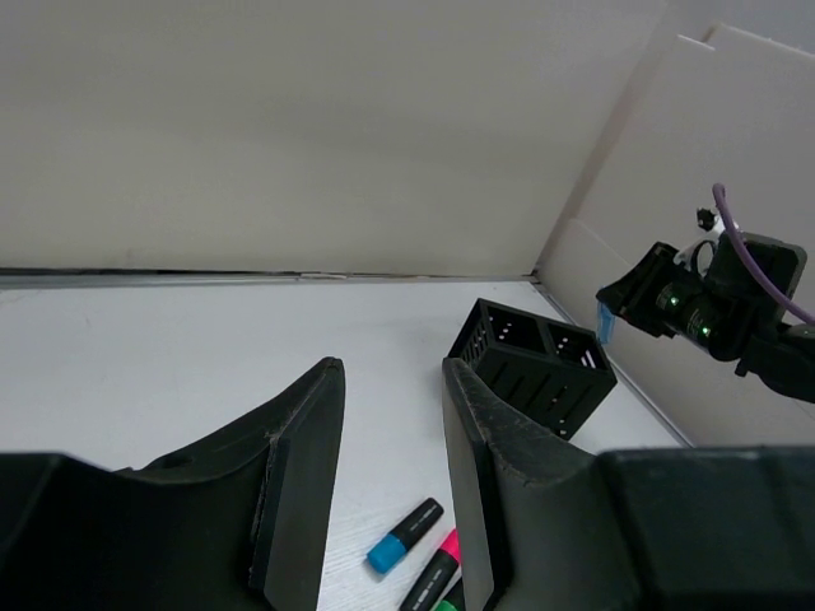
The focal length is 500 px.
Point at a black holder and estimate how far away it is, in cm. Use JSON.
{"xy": [548, 365], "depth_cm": 62.6}
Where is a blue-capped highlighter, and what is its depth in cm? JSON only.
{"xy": [411, 528], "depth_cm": 51.4}
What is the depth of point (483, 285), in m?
0.994
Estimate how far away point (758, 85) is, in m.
0.735
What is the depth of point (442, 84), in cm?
72.8
